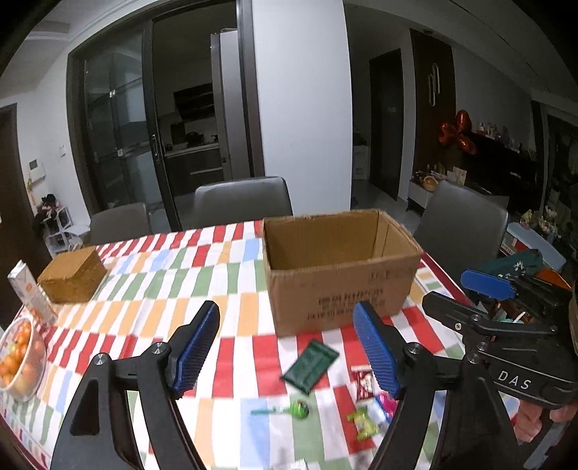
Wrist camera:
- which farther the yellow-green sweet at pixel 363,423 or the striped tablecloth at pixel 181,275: the striped tablecloth
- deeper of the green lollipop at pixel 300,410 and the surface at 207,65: the surface at 207,65
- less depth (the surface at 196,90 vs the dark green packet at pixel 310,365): the dark green packet at pixel 310,365
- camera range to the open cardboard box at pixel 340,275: 27.8 cm
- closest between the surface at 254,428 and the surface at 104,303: the surface at 254,428
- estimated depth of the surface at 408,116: 199.3 cm
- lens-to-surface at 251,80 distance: 104.5 cm
